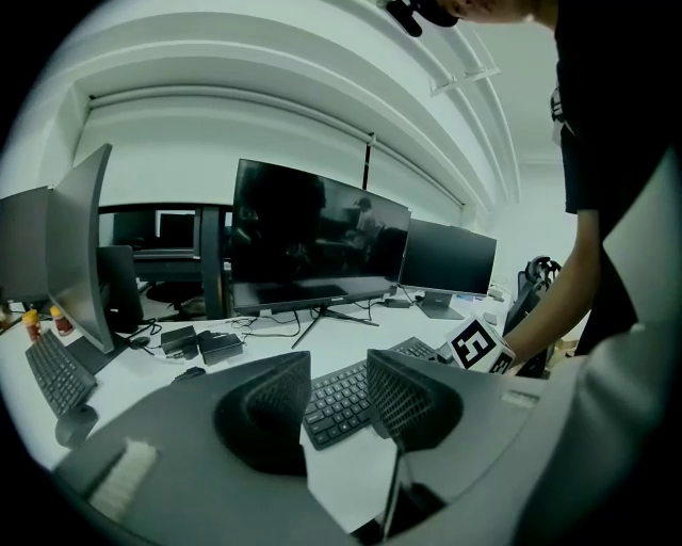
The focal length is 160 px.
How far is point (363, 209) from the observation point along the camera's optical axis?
492 mm

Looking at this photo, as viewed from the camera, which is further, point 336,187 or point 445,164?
point 445,164

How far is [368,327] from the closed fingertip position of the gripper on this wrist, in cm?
49.7

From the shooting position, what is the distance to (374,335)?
0.525m

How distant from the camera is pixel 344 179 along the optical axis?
904mm

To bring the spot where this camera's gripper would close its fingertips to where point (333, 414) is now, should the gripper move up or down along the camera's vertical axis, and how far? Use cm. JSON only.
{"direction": "down", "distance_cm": 19.9}

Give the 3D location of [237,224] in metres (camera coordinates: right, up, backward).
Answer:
(-0.233, 0.105, -0.316)

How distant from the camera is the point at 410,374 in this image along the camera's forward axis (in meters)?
0.060

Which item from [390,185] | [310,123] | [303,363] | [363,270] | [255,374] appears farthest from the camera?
[390,185]

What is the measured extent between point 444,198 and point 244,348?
2118mm

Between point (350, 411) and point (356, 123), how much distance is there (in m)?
1.293

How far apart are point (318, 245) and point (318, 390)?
1.150 feet

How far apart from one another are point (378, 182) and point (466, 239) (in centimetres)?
68.9

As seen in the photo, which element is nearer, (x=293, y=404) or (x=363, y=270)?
(x=293, y=404)

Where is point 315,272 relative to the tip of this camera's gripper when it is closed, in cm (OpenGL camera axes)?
(-8.1, 5.1, -35.0)

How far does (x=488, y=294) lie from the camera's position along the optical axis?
1209 millimetres

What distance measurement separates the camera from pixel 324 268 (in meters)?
0.472

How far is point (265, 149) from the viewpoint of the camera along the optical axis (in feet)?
2.102

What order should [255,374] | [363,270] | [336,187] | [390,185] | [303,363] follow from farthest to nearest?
1. [390,185]
2. [363,270]
3. [336,187]
4. [303,363]
5. [255,374]

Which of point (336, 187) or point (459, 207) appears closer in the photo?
point (336, 187)

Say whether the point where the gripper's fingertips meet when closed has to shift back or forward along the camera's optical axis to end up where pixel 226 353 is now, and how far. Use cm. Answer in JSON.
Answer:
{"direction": "forward", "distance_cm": 17.0}

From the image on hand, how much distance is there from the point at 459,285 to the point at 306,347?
77.7 centimetres

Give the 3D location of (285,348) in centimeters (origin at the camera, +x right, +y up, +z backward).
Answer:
(-15.6, -21.3, -40.8)

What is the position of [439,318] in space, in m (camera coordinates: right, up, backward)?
(0.473, -0.226, -0.690)

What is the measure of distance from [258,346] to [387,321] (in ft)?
1.586

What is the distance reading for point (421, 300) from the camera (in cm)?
88.3

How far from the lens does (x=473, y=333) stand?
0.176m
